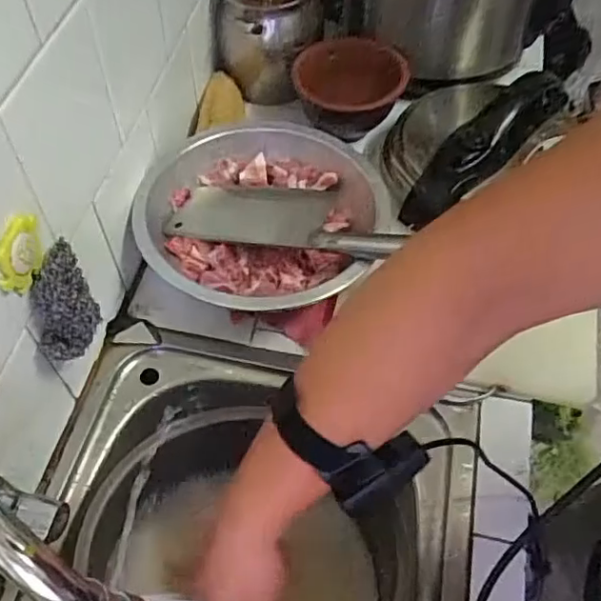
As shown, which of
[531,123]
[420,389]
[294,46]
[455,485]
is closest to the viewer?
[420,389]

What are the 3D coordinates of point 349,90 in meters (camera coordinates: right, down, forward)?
(0.068, -0.307, 0.917)

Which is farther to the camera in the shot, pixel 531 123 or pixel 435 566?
pixel 531 123

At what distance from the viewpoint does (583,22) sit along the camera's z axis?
186.2cm

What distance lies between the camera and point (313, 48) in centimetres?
86.4

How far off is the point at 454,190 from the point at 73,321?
0.455 metres

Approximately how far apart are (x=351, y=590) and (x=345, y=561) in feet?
0.077

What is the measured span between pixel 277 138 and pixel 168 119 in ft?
1.200

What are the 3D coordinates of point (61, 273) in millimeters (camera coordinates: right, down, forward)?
(-198, -22, 473)

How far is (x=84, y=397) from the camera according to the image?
600 mm

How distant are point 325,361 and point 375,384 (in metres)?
0.031

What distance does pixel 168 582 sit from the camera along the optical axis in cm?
45.2

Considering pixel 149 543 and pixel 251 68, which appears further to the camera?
pixel 251 68

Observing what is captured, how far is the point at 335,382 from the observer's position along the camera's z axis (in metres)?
0.335

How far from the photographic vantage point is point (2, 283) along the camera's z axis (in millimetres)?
438

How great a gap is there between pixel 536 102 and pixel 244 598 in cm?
66.9

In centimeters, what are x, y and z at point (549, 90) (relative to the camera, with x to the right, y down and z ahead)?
(29.8, -25.0, 77.8)

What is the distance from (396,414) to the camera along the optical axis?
345mm

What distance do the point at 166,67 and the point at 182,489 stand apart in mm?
654

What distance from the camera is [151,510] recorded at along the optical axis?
485mm

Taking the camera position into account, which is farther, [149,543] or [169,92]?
[169,92]

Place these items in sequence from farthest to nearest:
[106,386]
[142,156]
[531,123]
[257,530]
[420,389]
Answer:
1. [531,123]
2. [142,156]
3. [106,386]
4. [257,530]
5. [420,389]

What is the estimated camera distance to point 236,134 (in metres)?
0.745
